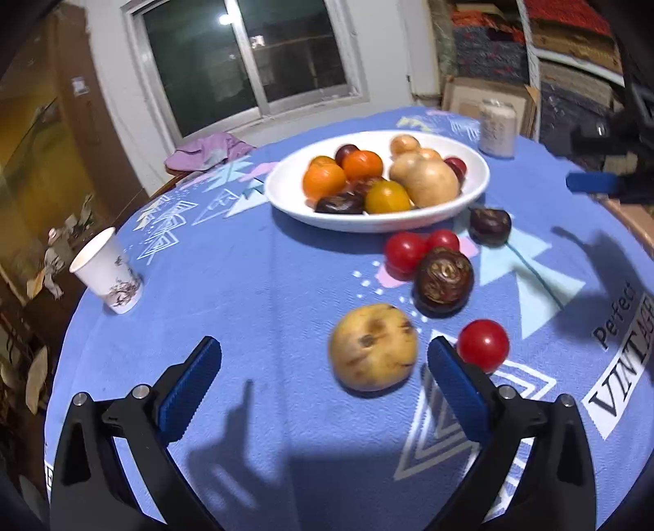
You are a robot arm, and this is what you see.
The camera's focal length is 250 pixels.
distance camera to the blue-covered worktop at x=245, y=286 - 207 mm
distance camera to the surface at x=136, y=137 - 926 mm
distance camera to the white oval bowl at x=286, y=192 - 279 mm
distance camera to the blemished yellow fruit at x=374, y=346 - 107 mm
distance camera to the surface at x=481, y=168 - 214 mm
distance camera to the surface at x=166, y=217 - 383 mm
